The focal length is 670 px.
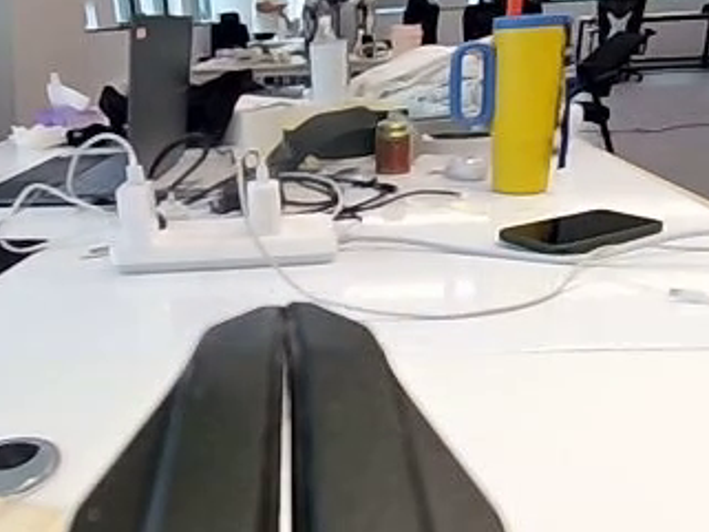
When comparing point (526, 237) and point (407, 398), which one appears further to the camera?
point (526, 237)

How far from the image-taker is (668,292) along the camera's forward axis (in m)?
0.555

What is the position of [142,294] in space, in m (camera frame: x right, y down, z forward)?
(-0.187, 0.025, 0.572)

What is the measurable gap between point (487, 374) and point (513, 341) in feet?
0.180

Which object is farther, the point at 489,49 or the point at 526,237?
the point at 489,49

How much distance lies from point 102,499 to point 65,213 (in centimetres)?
87.3

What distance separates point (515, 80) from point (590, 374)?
18.58 inches

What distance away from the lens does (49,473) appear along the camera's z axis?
325 mm

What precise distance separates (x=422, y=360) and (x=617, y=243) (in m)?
0.305

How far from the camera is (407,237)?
0.690 m

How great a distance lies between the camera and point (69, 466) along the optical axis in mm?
335

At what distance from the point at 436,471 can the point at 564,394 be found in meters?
0.362

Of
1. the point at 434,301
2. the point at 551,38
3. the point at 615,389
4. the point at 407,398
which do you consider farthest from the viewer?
the point at 551,38

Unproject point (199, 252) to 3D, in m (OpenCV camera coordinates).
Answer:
(-0.147, -0.013, 0.626)

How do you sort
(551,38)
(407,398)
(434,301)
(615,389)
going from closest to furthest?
1. (407,398)
2. (615,389)
3. (434,301)
4. (551,38)

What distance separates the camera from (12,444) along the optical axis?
0.346 meters

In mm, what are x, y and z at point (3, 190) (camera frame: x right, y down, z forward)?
(-517, -112, 940)

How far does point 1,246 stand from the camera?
71.7cm

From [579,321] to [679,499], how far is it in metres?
0.201

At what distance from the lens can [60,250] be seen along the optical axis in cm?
69.9

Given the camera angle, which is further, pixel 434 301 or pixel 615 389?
pixel 434 301

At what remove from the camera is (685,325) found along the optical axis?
0.496m

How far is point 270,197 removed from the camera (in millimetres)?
630
